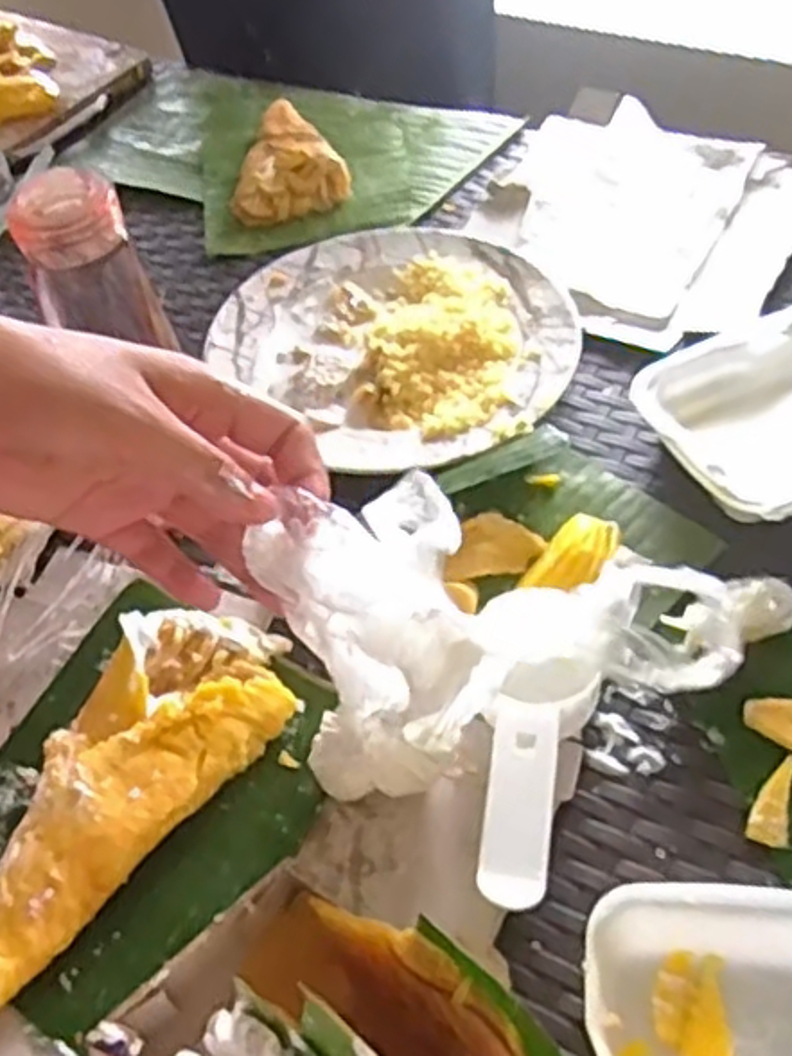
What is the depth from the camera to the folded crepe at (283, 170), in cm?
80.8
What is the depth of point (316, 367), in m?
0.638
